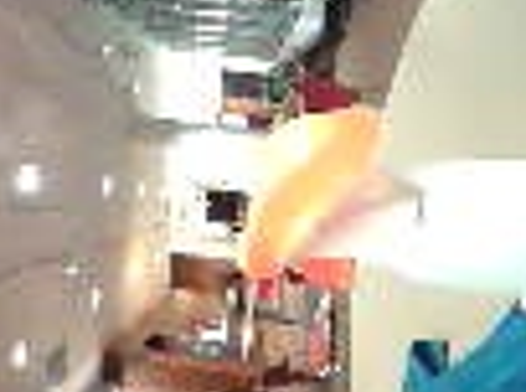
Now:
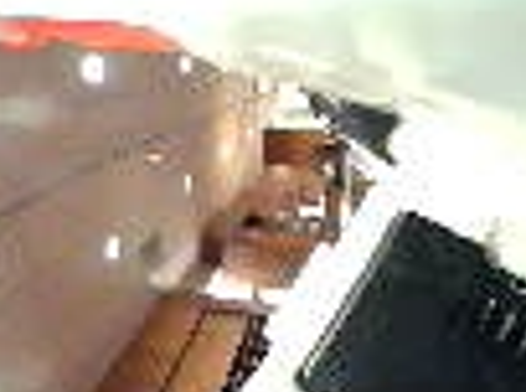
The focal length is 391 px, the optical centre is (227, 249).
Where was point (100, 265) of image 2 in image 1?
[7, 370]
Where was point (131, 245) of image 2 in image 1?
[38, 353]
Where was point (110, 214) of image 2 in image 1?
[22, 320]
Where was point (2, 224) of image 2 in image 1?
out of view
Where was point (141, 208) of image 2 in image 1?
[51, 319]
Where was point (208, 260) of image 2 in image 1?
[109, 378]
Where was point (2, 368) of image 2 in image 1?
out of view
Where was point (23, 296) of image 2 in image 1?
out of view
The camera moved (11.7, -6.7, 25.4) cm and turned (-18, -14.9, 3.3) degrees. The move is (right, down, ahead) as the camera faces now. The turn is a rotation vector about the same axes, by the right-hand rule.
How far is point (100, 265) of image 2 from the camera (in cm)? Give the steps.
In image 1: (7, 370)
Lens distortion: too large to triangulate
Estimated depth: about 344.7 cm
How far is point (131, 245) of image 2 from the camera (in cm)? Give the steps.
In image 1: (38, 353)
Lens distortion: too large to triangulate
Estimated depth: about 390.2 cm
